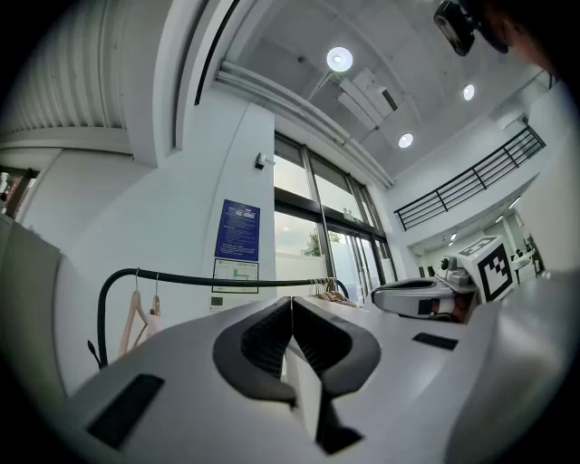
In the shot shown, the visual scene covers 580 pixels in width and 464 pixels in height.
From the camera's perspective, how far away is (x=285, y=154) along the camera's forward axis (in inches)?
101.98

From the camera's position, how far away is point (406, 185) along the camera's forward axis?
4.17 meters

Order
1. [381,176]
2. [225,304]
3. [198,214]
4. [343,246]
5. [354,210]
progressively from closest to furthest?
[225,304]
[198,214]
[343,246]
[354,210]
[381,176]

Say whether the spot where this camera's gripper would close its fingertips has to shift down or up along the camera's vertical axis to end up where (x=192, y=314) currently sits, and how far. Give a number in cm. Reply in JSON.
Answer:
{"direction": "down", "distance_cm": 40.4}

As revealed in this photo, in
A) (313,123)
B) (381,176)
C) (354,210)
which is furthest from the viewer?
(381,176)

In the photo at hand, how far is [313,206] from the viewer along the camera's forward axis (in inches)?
78.47

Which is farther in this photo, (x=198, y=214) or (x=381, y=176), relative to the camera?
(x=381, y=176)

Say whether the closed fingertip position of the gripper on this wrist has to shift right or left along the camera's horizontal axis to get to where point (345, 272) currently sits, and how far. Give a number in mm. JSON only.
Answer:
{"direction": "right", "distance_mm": 849}

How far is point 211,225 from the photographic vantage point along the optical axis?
858 millimetres

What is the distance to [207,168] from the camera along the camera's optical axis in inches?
39.76

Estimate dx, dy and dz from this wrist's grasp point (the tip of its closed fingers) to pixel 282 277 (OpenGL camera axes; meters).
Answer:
(-0.093, -0.438, -1.284)

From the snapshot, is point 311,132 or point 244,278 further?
point 311,132

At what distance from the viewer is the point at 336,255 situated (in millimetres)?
2033

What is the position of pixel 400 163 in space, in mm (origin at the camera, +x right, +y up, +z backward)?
(4338, 2680, -4238)

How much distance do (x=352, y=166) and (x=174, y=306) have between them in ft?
15.23

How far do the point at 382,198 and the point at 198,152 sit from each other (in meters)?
5.28

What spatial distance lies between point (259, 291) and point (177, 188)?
952 mm

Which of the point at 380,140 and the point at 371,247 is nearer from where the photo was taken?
the point at 371,247

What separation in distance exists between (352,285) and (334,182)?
97.06 inches

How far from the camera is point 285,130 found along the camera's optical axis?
2610 mm

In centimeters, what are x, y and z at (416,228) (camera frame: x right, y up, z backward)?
(428.9, 7.9, -369.6)

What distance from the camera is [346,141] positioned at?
3.10m

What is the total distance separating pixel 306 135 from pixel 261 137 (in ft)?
5.51

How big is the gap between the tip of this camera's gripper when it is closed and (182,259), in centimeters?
86.9

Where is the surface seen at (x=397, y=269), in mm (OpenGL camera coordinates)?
(2919, -1053, -3114)

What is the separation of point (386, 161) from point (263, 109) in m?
4.82

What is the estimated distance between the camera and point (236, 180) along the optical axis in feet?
3.67
